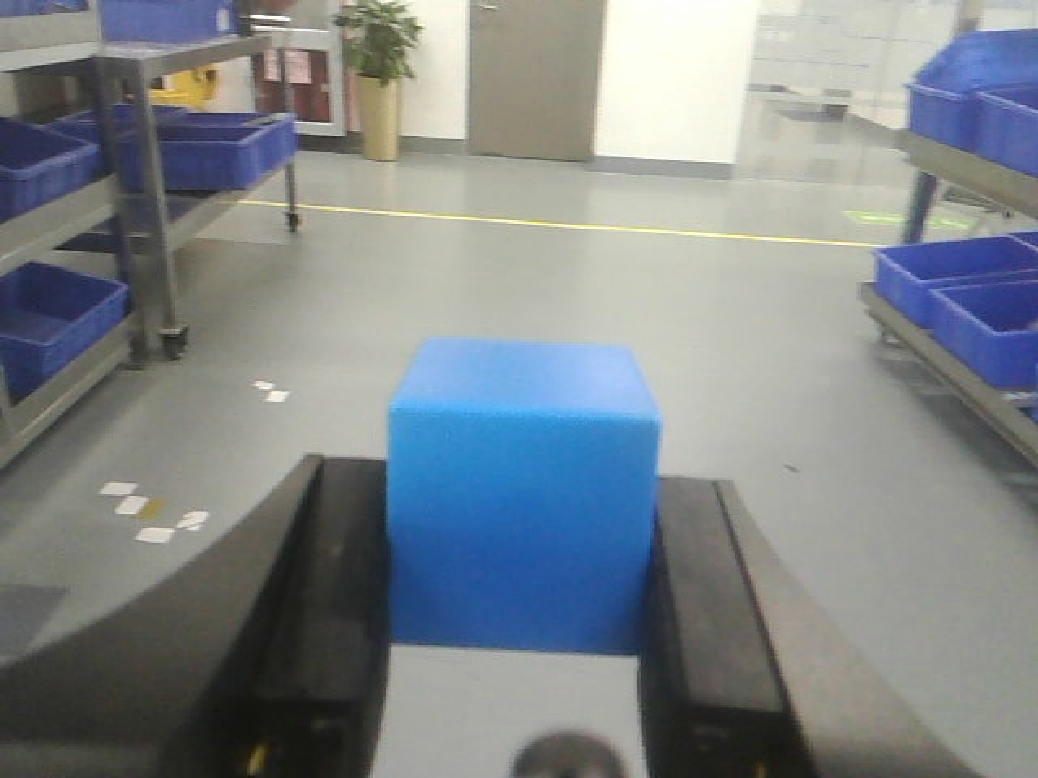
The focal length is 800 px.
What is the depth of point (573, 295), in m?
3.113
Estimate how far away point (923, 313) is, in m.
2.349
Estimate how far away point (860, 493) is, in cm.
195.8
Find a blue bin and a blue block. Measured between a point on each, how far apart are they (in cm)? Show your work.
Blue bin: at (55, 312), depth ≈ 226.6 cm
Blue block: at (524, 444), depth ≈ 9.6 cm
Offset across the image ≈ 124.8 cm
Depth offset = 226.6 − 9.6 = 217.0 cm
Total distance = √(offset across the image² + depth offset²) = √(124.8² + 217.0²) = 250.3 cm
